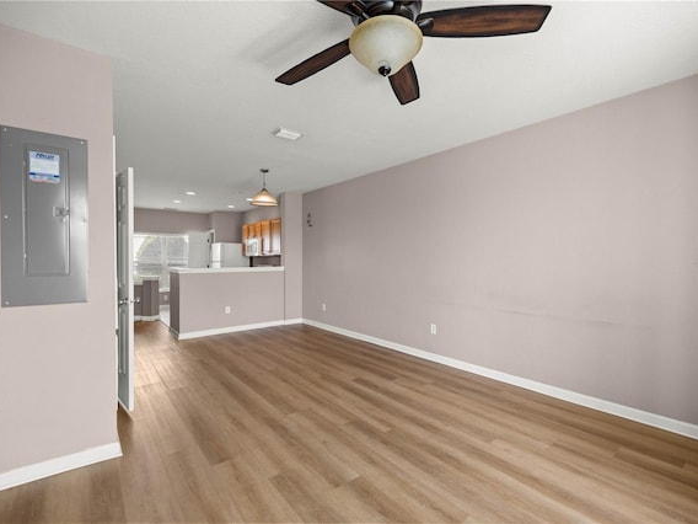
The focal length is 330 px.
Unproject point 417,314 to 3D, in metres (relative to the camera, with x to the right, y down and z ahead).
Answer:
(0.89, 0.68, 4.39)

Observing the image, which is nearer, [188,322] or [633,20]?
[633,20]

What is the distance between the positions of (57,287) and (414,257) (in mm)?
3569

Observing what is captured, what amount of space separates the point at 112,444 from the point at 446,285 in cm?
341

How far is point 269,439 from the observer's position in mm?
2347

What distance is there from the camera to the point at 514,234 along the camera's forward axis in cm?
341

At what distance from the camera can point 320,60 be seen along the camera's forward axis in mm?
1761

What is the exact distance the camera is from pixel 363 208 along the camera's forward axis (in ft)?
17.2

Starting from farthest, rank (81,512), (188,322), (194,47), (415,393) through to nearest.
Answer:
(188,322) > (415,393) > (194,47) > (81,512)

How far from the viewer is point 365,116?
306 centimetres

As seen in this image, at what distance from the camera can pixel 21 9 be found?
5.63 feet

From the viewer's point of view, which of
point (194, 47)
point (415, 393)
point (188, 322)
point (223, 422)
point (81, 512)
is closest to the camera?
point (81, 512)

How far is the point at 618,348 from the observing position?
2.74 metres

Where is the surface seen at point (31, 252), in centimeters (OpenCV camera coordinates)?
(-182, -5, 190)

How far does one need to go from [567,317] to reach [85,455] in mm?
3779

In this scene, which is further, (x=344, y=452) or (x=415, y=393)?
(x=415, y=393)

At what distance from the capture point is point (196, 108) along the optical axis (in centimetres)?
286

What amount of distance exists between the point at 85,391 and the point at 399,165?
4054mm

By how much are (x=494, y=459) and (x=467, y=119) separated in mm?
2776

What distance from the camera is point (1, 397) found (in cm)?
182

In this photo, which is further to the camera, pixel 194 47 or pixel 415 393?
pixel 415 393

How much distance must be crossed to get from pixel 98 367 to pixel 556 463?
2.94 m

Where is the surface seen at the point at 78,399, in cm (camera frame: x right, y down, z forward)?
(-166, 84, 204)
